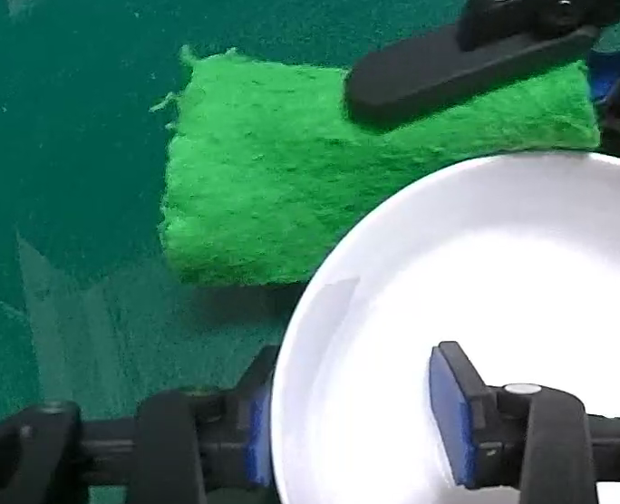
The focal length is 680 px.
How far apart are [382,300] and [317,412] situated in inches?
1.11

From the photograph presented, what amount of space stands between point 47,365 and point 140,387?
0.121 ft

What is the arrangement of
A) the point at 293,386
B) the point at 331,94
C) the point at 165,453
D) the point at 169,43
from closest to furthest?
1. the point at 165,453
2. the point at 293,386
3. the point at 331,94
4. the point at 169,43

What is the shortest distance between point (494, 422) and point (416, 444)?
4.2 centimetres

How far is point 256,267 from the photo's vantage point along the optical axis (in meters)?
0.166

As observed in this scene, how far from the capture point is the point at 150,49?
25.5 cm

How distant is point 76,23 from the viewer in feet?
0.891

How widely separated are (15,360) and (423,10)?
0.192 m

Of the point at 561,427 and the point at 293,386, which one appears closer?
the point at 561,427

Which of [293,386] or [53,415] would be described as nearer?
[53,415]

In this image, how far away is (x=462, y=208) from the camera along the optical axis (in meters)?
0.142

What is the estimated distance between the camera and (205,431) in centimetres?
10.8

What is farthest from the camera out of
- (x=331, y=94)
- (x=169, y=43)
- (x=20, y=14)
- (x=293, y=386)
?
(x=20, y=14)

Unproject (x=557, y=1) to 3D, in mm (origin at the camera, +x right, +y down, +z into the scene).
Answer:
(46, -47, 114)

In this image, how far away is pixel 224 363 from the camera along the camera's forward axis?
198mm

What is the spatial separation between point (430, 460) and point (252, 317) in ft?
0.254

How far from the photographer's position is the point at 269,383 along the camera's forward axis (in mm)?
126

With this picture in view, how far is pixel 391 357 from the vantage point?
0.148 metres

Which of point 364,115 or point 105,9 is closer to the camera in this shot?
point 364,115

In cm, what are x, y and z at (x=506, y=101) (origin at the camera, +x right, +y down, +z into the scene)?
(4.0, -3.0, 13.0)

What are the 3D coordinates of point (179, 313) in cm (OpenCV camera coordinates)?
(-4.1, 1.9, 20.8)

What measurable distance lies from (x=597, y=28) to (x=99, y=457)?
11.9 centimetres

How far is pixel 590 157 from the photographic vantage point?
13.3 cm
